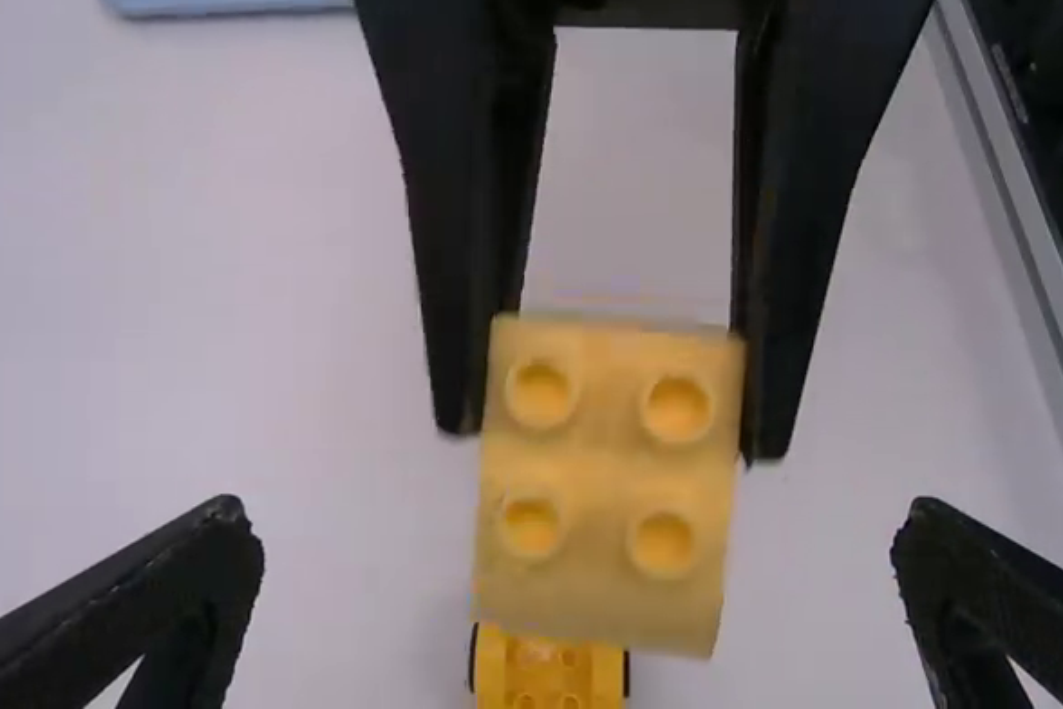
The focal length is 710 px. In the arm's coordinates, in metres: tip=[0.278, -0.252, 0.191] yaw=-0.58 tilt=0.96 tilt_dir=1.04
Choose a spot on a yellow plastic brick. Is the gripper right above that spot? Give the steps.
Yellow plastic brick: at (611, 420)
Where the gripper would land: (572, 537)
Error right in the picture ≈ 0.006 m
Error up in the picture ≈ 0.010 m
Picture right, in the arm's axes = (cos(yaw), sin(yaw)) = (cos(-0.58), sin(-0.58)) = (0.836, -0.548)
Picture up, in the arm's axes = (-sin(yaw), cos(yaw)) = (0.548, 0.836)
Move = error right * picture right + error up * picture up = 0.006 * (0.836, -0.548) + 0.010 * (0.548, 0.836) = (0.010, 0.005) m
Goal = tip + move = (0.278, -0.252) + (0.010, 0.005) = (0.288, -0.247) m
Length of the move = sqrt(0.010^2 + 0.005^2) = 0.011 m
Lined up (within 0.02 m)? 0.011 < 0.02, so yes
